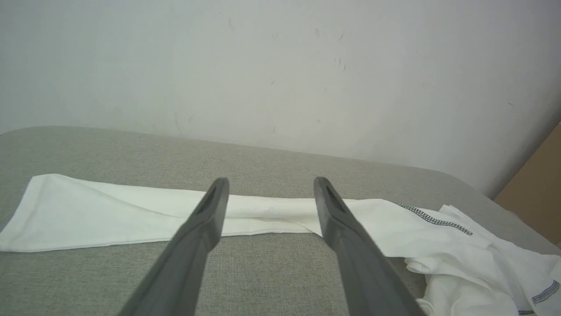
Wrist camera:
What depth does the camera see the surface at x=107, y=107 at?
21.7 inches.
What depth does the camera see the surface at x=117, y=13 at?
18.0 inches.
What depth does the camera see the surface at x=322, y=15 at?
20.3 inches.
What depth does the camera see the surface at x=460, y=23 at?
22.4 inches.
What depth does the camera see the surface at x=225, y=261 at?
8.5 inches.
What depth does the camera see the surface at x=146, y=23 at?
18.7 inches.
